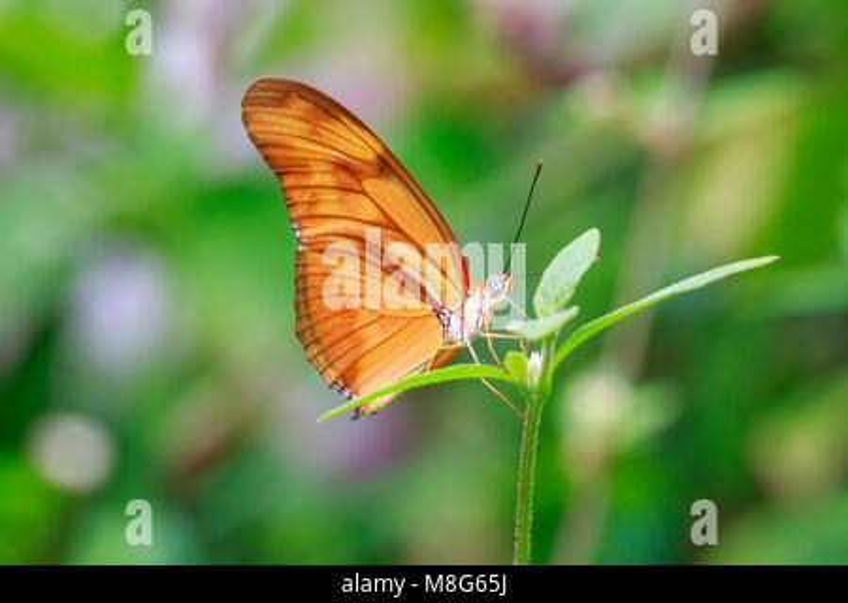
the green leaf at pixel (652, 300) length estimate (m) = 0.029
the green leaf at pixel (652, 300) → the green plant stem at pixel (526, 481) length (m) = 0.026
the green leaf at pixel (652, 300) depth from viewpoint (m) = 0.165
